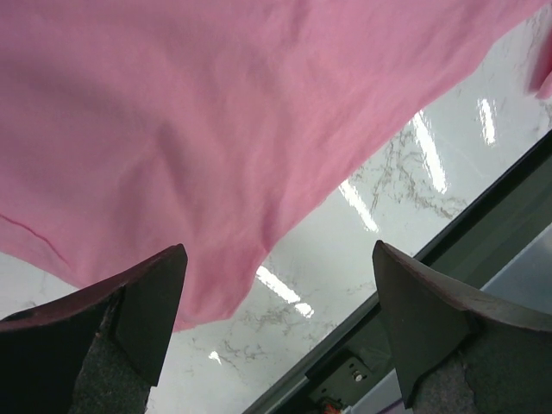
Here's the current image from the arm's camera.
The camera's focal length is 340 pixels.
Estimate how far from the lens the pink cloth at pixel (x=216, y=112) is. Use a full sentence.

From the viewpoint of this photo, the pink cloth at pixel (x=216, y=112) is 19.2cm away.

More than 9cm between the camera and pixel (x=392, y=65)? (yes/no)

Yes

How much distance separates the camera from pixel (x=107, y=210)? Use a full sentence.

The range from the camera to pixel (x=107, y=210) is 19.1cm.

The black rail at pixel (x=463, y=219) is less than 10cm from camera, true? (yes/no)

No

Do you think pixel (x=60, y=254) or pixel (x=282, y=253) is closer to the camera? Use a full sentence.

In the comparison between pixel (x=60, y=254) and pixel (x=282, y=253), the closer to the camera is pixel (x=60, y=254).

